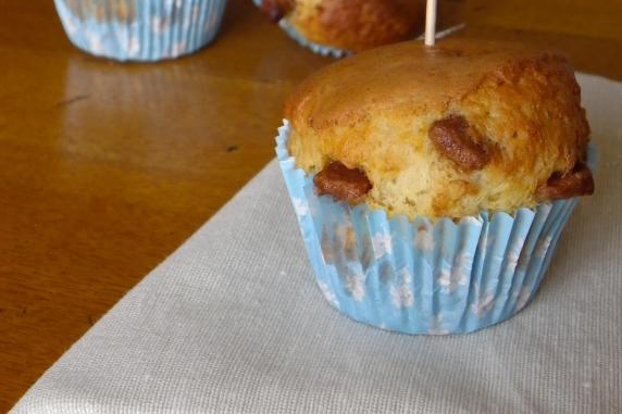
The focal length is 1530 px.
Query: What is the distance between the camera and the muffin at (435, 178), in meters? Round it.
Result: That's 0.33 meters.
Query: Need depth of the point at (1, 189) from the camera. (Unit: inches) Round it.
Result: I'd estimate 17 inches.
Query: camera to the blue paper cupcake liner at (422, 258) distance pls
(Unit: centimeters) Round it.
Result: Around 35 centimeters.
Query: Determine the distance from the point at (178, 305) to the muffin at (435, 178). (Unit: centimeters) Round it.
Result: Estimated: 7 centimeters.
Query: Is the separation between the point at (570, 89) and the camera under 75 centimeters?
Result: Yes
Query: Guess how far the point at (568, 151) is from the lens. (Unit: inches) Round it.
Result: 13 inches or so.
